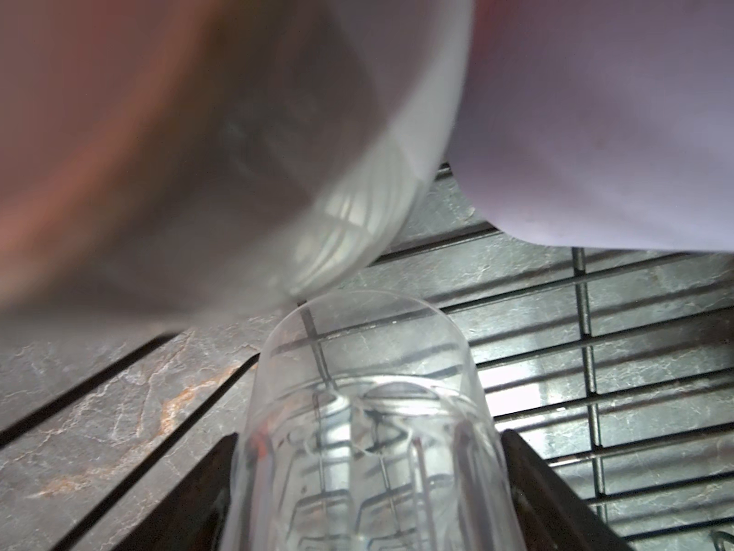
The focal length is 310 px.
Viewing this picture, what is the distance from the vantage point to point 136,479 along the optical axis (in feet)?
0.569

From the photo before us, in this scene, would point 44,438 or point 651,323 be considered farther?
point 44,438

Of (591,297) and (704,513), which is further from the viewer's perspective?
(704,513)

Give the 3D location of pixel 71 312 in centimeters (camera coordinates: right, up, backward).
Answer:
(-14.2, -1.6, -14.9)

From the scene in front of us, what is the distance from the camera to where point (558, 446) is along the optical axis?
164mm

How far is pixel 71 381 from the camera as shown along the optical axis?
16.0 centimetres

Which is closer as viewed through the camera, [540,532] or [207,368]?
[540,532]

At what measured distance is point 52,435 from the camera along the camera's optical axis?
0.550ft

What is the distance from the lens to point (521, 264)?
14.2 cm

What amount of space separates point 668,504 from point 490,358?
13.4 centimetres

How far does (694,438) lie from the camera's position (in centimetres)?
16.2

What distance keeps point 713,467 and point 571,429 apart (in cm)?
8.1

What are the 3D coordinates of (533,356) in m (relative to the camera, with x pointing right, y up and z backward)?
(0.082, -0.037, -0.153)

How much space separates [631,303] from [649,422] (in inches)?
2.53

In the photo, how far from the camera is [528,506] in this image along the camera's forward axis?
7.7cm

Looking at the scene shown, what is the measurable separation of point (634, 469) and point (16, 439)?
1.099 feet

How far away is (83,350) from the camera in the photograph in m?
0.156
